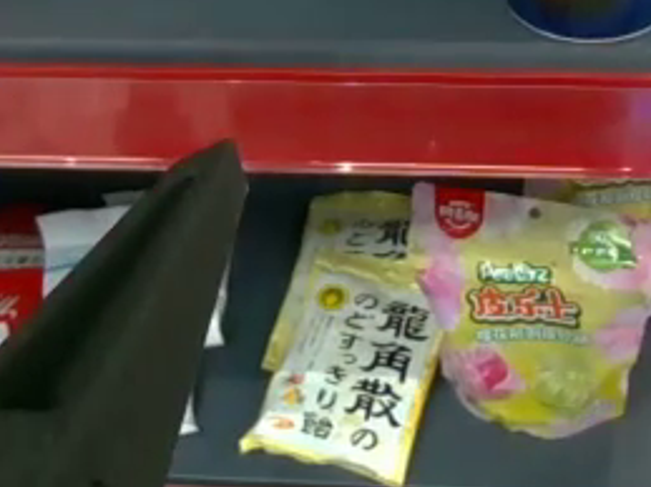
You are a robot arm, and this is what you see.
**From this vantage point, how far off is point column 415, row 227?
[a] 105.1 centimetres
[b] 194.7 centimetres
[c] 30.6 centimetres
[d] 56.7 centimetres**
[d] 56.7 centimetres

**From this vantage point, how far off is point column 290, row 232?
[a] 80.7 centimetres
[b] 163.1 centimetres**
[a] 80.7 centimetres

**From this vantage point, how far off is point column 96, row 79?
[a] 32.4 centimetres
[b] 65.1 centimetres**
[a] 32.4 centimetres

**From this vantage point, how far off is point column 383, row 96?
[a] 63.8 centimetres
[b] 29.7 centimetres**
[b] 29.7 centimetres

